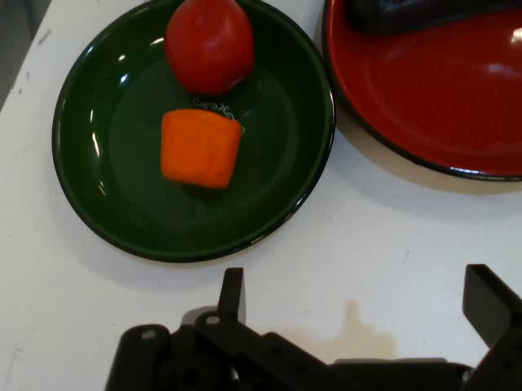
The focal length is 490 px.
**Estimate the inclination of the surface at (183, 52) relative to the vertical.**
approximately 50 degrees

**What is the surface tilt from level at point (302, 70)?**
approximately 51 degrees

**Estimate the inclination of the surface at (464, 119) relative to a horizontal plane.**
approximately 1 degree

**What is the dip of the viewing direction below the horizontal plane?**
approximately 73 degrees

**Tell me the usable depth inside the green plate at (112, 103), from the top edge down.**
approximately 31 mm

